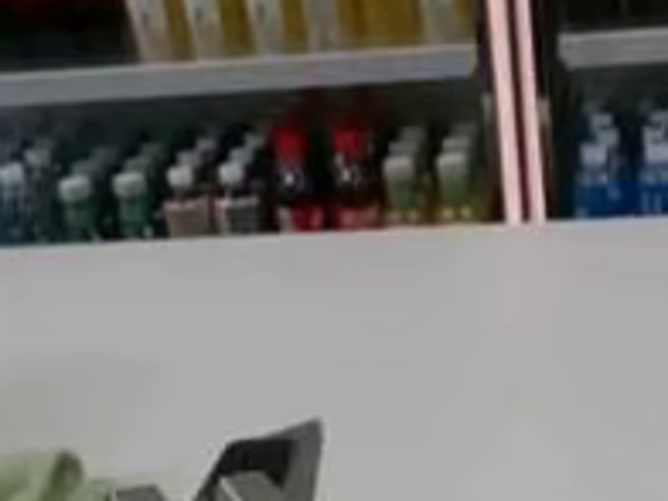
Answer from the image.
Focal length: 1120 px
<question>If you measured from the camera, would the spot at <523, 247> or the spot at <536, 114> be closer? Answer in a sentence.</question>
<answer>In the depth comparison of the spot at <523, 247> and the spot at <536, 114>, the closer one is the spot at <523, 247>.</answer>
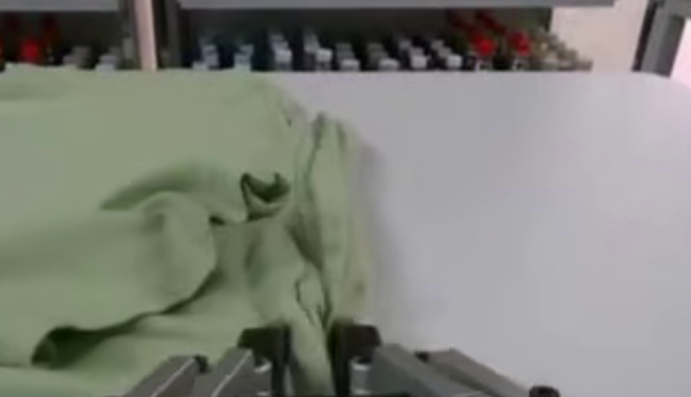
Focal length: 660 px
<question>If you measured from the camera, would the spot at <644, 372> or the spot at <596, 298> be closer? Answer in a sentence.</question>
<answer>In the depth comparison of the spot at <644, 372> and the spot at <596, 298>, the closer one is the spot at <644, 372>.</answer>
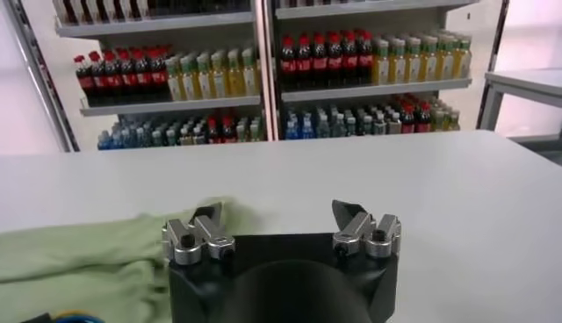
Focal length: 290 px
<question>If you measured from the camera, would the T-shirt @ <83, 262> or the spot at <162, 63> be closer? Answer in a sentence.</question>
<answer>In the depth comparison of the T-shirt @ <83, 262> and the spot at <162, 63>, the closer one is the T-shirt @ <83, 262>.</answer>
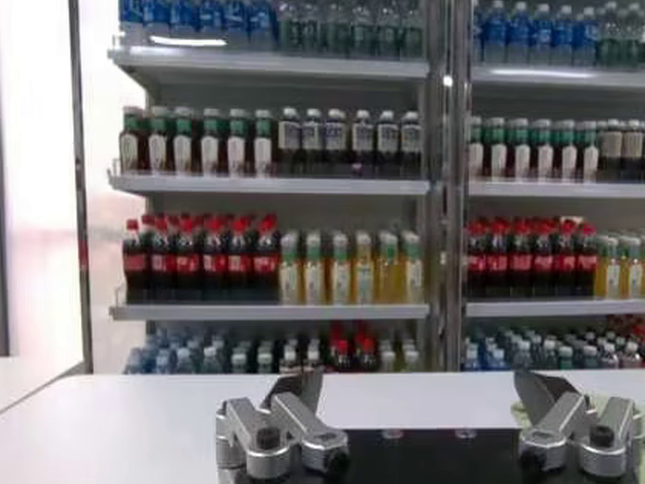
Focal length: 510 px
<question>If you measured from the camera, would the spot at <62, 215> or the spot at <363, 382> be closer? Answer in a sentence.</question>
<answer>In the depth comparison of the spot at <62, 215> and the spot at <363, 382>, the closer one is the spot at <363, 382>.</answer>
